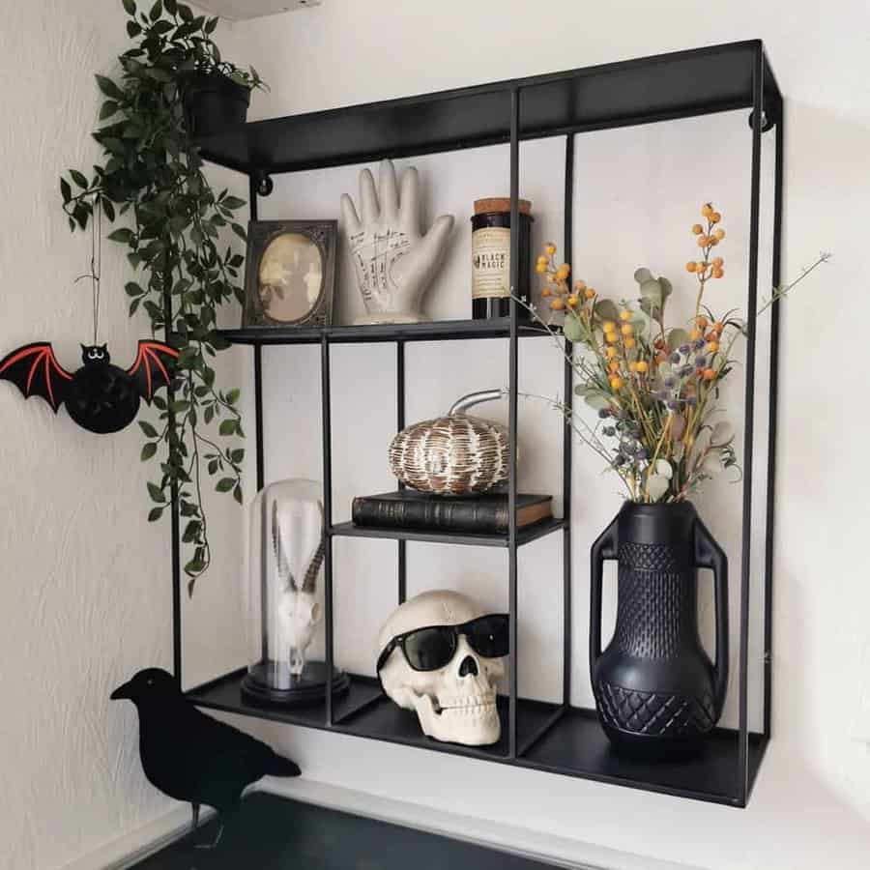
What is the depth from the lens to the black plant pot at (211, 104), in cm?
139.4
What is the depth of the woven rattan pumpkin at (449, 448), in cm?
129.7
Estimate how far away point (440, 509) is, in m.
1.28
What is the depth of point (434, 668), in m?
1.30
